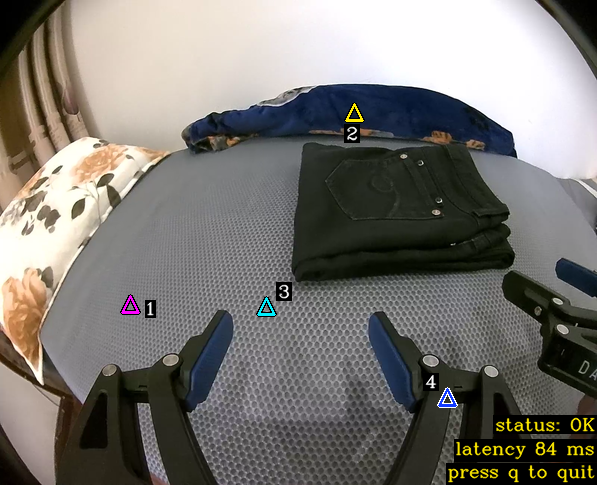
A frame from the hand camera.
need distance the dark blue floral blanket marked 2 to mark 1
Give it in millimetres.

Approximately 485 millimeters

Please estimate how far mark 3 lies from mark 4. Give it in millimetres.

Approximately 167 millimeters

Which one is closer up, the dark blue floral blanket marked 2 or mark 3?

Mark 3

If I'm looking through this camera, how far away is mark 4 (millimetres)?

Approximately 51 millimeters

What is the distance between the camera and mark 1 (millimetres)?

Approximately 215 millimeters

